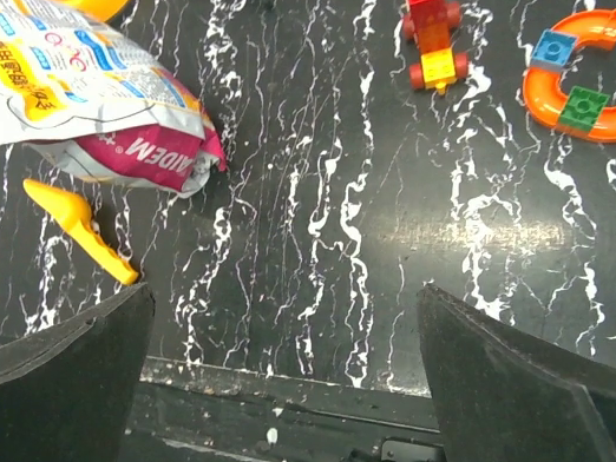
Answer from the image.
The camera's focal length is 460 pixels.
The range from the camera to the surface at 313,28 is 0.601 m.
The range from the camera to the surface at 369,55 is 0.570 m.
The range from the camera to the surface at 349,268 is 0.538 m.
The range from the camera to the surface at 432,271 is 0.508 m.
